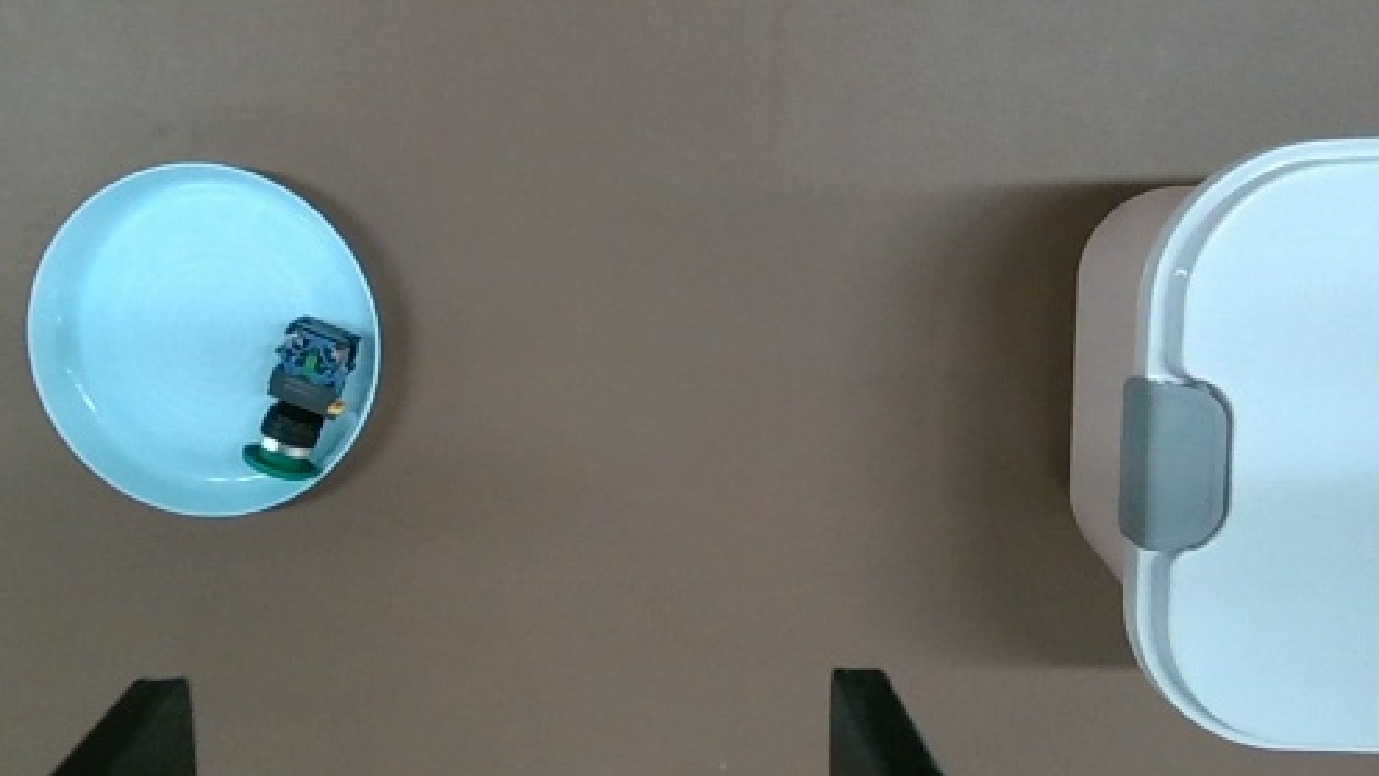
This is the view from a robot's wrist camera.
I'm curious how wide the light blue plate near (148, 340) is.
about 7.3 in

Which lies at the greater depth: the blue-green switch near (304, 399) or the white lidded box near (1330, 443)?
the blue-green switch

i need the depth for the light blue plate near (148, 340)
about 22.4 in

